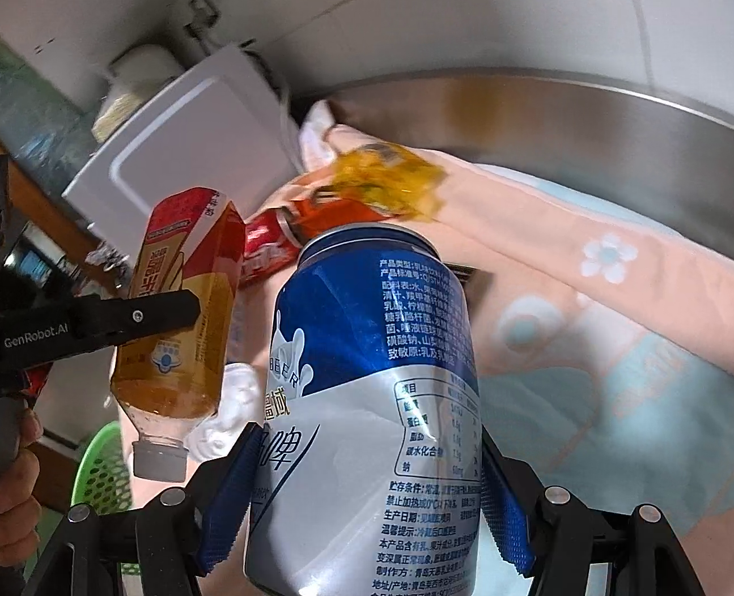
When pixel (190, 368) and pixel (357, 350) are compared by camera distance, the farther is pixel (190, 368).
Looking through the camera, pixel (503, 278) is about 243 mm away.
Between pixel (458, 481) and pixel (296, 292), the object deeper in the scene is pixel (296, 292).
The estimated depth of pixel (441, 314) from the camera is 102 mm.
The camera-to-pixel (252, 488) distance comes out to 88 mm.
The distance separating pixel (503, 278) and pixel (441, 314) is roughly 163 mm.
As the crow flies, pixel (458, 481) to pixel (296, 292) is 75 mm.
